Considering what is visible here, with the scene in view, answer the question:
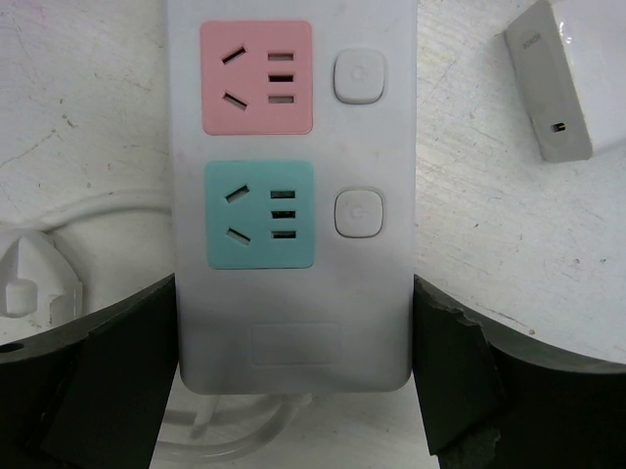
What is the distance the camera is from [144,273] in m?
0.16

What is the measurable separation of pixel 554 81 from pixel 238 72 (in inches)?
4.15

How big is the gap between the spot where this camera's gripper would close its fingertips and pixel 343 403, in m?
0.06

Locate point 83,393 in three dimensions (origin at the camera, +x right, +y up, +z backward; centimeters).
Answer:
(-4.8, -3.2, -7.9)

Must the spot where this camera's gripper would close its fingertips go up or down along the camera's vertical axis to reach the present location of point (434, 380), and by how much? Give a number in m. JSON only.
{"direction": "down", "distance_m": 0.024}

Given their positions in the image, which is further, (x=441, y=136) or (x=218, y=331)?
(x=441, y=136)

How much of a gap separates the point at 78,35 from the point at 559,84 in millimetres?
177

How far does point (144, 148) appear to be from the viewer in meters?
0.15

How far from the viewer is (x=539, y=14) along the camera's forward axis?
0.12 metres

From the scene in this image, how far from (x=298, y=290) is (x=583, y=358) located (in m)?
0.07

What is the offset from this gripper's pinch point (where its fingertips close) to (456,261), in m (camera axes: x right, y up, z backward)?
(0.065, 0.008, -0.008)

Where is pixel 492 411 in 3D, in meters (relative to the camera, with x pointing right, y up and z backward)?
(0.036, -0.034, -0.076)

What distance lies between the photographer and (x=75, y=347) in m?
0.08

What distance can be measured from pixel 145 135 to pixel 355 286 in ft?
0.34

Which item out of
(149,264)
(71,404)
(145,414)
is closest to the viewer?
(71,404)

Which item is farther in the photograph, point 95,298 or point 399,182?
point 95,298

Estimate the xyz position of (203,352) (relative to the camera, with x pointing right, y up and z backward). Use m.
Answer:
(-0.036, -0.037, -0.125)

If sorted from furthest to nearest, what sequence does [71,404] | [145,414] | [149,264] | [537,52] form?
[149,264]
[537,52]
[145,414]
[71,404]

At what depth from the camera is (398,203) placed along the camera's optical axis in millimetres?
120

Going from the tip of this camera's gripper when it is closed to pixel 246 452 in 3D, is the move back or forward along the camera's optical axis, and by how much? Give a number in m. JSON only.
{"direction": "forward", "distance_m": 0.021}

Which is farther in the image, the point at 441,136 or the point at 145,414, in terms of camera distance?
the point at 441,136

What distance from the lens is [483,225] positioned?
15.6 cm

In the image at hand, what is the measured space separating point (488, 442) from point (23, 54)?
20.0 centimetres

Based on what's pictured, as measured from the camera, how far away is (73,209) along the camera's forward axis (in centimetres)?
15.6

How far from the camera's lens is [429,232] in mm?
156

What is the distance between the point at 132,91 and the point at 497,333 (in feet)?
0.50

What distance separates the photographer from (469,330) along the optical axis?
0.09m
